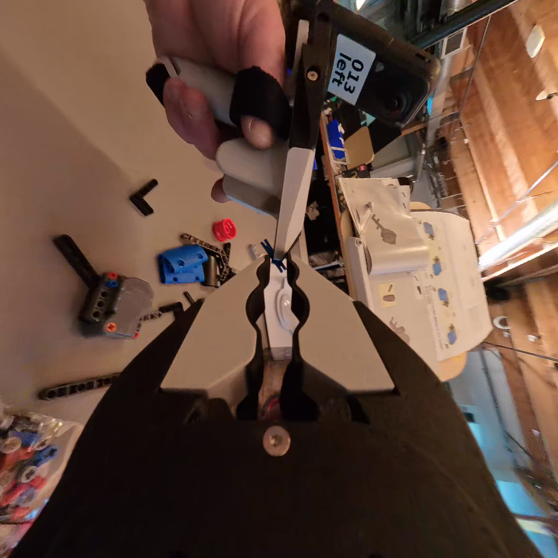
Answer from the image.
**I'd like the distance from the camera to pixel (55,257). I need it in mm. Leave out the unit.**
169

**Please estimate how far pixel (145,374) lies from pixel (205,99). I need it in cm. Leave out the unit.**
16.5

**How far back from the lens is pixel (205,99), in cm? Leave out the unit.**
15.0

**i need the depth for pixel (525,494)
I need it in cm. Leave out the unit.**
461.1

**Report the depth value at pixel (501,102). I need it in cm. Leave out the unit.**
393.7

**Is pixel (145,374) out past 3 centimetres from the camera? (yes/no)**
yes

